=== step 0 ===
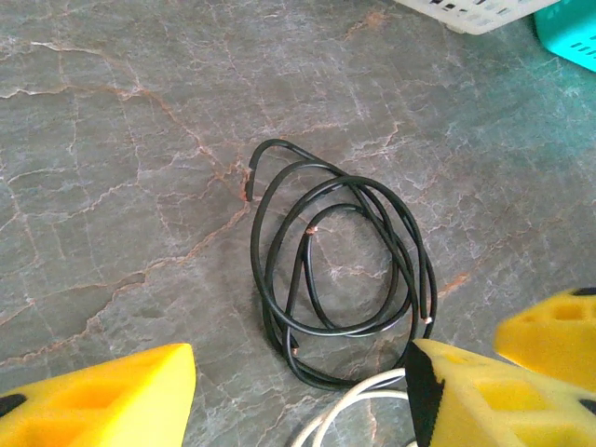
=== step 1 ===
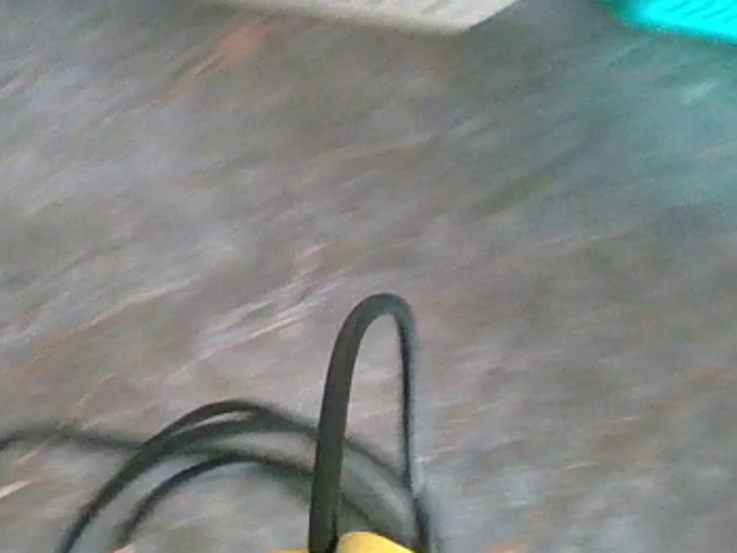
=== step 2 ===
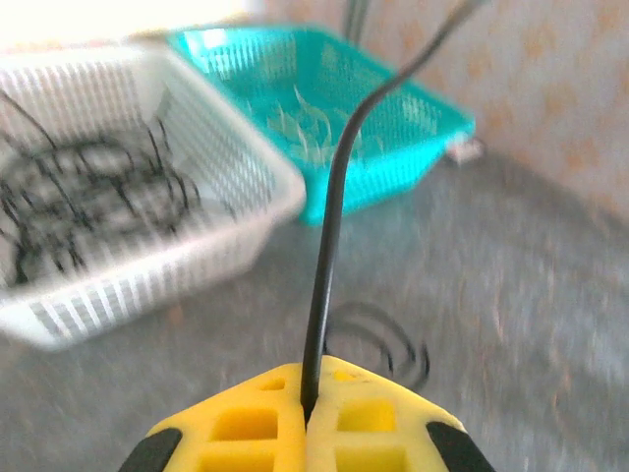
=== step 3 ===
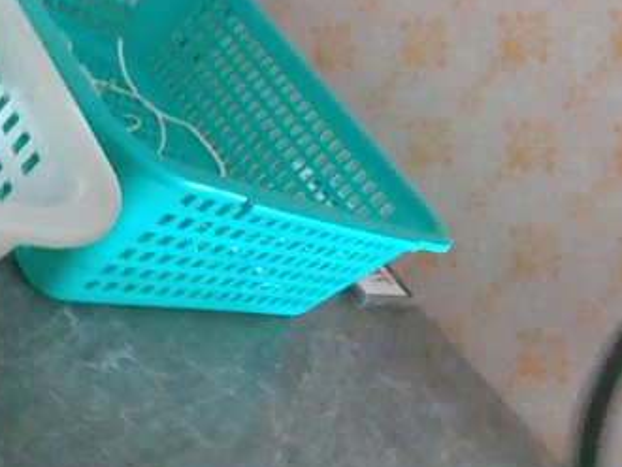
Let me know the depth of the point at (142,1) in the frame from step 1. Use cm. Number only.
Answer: 25
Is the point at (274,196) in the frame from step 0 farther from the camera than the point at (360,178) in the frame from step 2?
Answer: No.
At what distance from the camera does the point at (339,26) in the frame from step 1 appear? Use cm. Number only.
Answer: 28
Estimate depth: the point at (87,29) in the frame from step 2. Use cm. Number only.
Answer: 48
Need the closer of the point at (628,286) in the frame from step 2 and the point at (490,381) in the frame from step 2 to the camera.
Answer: point at (490,381) in the frame from step 2
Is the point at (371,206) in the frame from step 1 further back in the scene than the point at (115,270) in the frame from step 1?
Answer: Yes.
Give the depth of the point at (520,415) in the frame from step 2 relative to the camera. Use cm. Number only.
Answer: 32
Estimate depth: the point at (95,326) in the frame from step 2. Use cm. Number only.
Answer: 30
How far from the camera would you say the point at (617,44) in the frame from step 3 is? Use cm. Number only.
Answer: 62
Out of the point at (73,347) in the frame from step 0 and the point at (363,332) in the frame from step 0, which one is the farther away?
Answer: point at (363,332) in the frame from step 0
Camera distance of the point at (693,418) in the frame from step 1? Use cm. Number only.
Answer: 27
